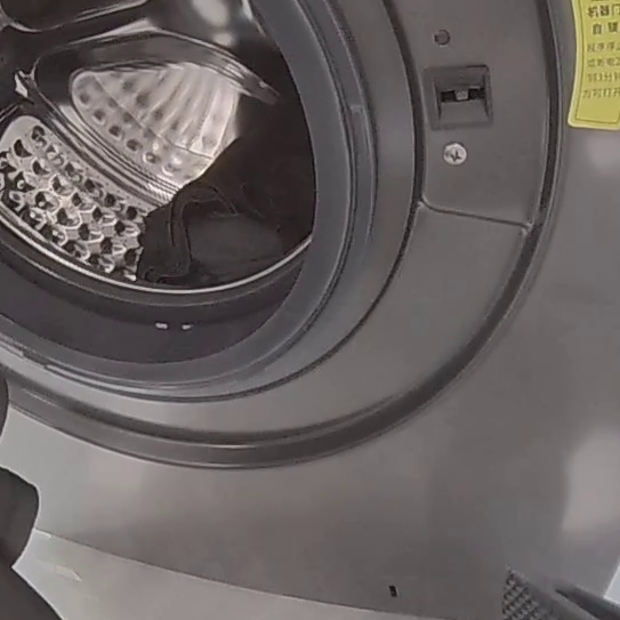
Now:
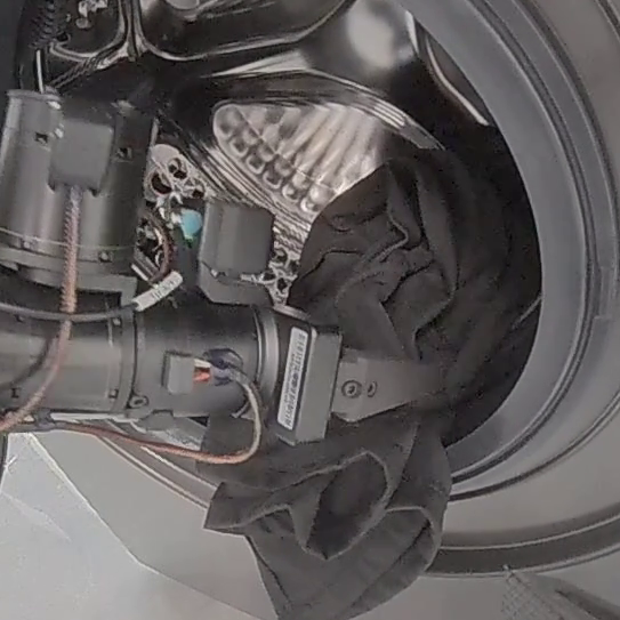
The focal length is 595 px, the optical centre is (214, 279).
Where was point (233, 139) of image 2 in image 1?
[92, 108]
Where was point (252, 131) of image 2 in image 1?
[110, 99]
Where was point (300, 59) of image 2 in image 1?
[149, 22]
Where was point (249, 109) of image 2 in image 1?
[105, 75]
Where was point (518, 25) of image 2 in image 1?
out of view
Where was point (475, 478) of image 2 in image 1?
[299, 349]
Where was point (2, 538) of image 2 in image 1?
out of view
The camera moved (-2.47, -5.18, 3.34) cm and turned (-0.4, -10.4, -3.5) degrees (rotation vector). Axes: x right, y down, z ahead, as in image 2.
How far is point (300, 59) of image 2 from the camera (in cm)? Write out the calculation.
In image 1: (149, 22)
Lens distortion: too large to triangulate
Depth by eye ≈ 47.6 cm
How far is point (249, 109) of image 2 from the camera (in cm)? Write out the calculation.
In image 1: (105, 75)
Lens distortion: too large to triangulate
Depth by eye ≈ 55.0 cm
